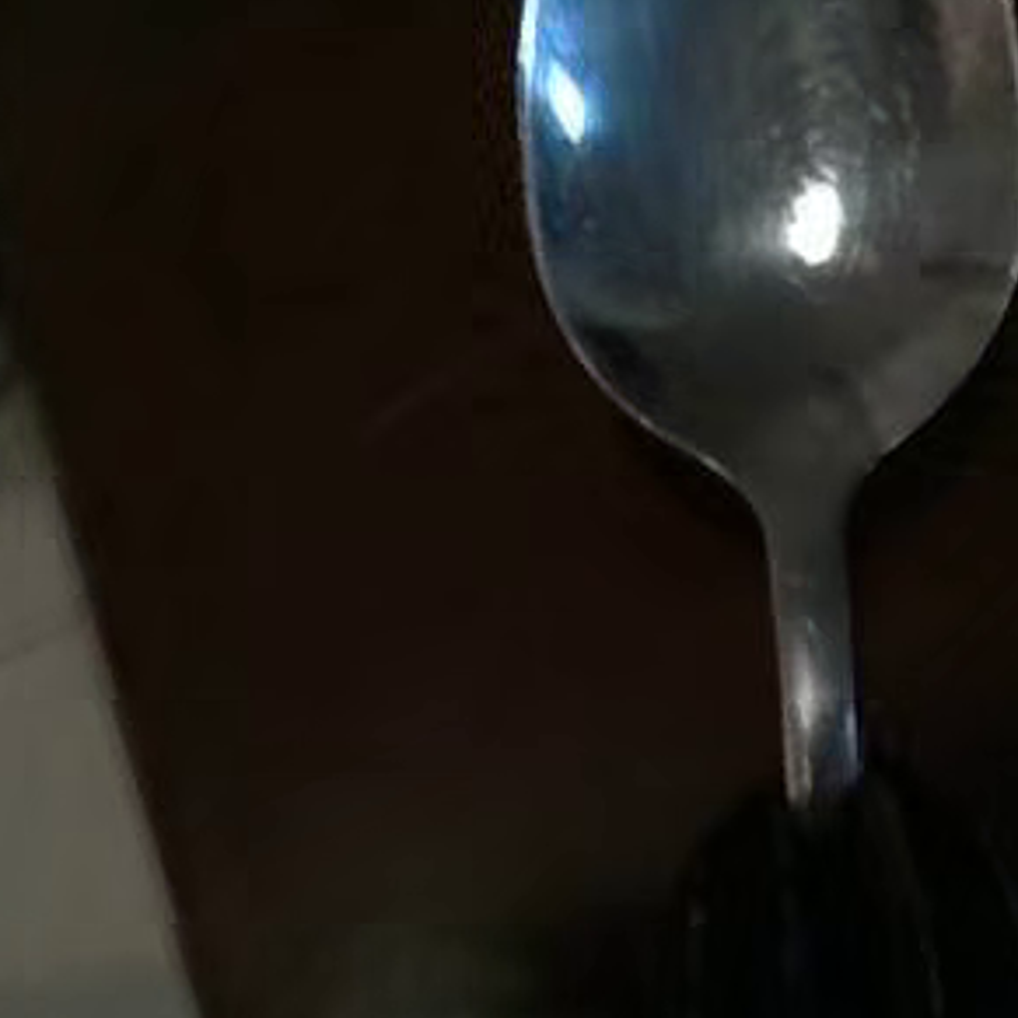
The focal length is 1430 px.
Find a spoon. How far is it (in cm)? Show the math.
Pixel: (771, 57)
Edge pixels: (554, 309), (1005, 309)
Size in the image = 1005 − 554 = 451 px
Real size ≈ 3.6 cm
Depth = focal length × real size / size in the image = 1430 × 3.6 / 451 = 11.4 cm
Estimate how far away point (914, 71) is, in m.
0.111
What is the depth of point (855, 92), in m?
0.110
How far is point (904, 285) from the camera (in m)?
0.112
